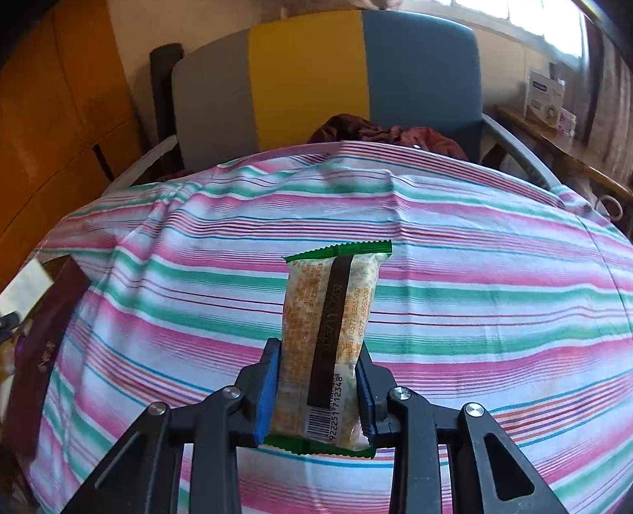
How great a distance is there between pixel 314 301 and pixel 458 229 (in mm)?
189

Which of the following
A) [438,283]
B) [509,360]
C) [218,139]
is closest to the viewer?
[509,360]

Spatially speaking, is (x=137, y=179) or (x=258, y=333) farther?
(x=137, y=179)

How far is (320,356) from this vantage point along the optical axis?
9.6cm

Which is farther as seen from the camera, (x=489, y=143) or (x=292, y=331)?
(x=489, y=143)

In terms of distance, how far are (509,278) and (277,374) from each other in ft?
0.694

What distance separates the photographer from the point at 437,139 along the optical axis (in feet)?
1.681

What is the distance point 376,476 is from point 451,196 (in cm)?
28.4

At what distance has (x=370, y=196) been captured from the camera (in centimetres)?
26.5

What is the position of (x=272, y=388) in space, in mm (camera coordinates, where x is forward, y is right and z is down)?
(88, -17, 51)

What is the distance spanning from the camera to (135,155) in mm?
1055

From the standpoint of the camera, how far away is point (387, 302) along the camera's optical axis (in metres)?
0.181

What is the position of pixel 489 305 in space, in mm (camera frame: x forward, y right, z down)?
(165, 141, 36)

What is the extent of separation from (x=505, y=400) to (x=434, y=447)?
0.122 metres

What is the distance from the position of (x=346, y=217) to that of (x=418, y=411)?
0.676 ft

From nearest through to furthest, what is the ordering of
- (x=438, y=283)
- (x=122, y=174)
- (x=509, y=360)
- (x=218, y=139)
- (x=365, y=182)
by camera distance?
(x=509, y=360), (x=438, y=283), (x=365, y=182), (x=122, y=174), (x=218, y=139)

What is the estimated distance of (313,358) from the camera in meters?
0.097

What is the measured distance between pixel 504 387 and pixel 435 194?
218 millimetres

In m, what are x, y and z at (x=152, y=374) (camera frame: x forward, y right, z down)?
(0.149, -0.129, 0.089)

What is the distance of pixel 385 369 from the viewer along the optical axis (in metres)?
0.088

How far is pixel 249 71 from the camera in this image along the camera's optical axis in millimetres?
650

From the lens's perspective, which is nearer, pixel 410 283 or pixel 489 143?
pixel 410 283

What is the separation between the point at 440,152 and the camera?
503 millimetres
